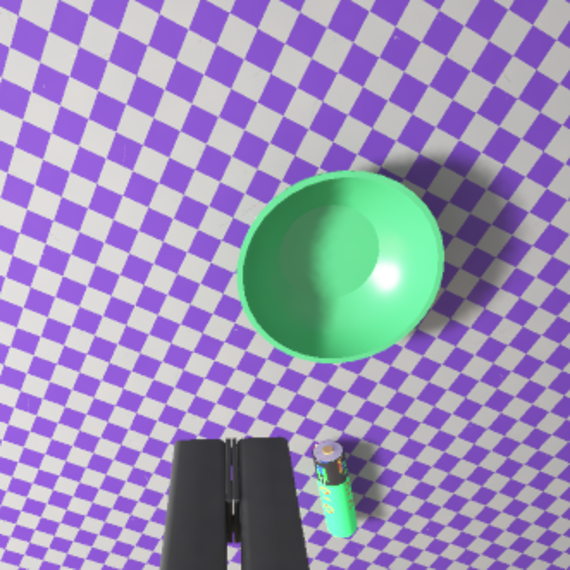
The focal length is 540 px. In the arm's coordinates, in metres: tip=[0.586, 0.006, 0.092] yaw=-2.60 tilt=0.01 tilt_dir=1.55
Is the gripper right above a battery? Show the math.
Battery: at (334, 488)
Going straight down, the gripper lands at: (228, 235)
Offset right in the picture ≈ 0.066 m
Offset up in the picture ≈ -0.166 m
Picture right, in the arm's axes = (cos(yaw), sin(yaw)) = (cos(-2.60), sin(-2.60)) = (-0.857, -0.516)
Picture up, in the arm's axes = (-sin(yaw), cos(yaw)) = (0.516, -0.857)
Move = offset right * picture right + offset up * picture up = 0.066 * (-0.857, -0.516) + (-0.166) * (0.516, -0.857) = (-0.142, 0.108) m
Goal = tip + move = (0.586, 0.006) + (-0.142, 0.108) = (0.444, 0.114) m
Distance to move = sqrt((-0.142)^2 + 0.108^2) = 0.178 m
Lined up (within 0.02 m)? 0.178 >= 0.02, so no
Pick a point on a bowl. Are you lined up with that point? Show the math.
Bowl: at (340, 266)
Going straight down, the gripper lands at: (228, 235)
Offset right in the picture ≈ 0.062 m
Offset up in the picture ≈ -0.017 m
Picture right, in the arm's axes = (cos(yaw), sin(yaw)) = (cos(-2.60), sin(-2.60)) = (-0.857, -0.516)
Picture up, in the arm's axes = (-sin(yaw), cos(yaw)) = (0.516, -0.857)
Move = offset right * picture right + offset up * picture up = 0.062 * (-0.857, -0.516) + (-0.017) * (0.516, -0.857) = (-0.062, -0.017) m
Goal = tip + move = (0.586, 0.006) + (-0.062, -0.017) = (0.524, -0.011) m
Distance to move = sqrt((-0.062)^2 + (-0.017)^2) = 0.064 m
Lined up (within 0.02 m)? 0.064 >= 0.02, so no
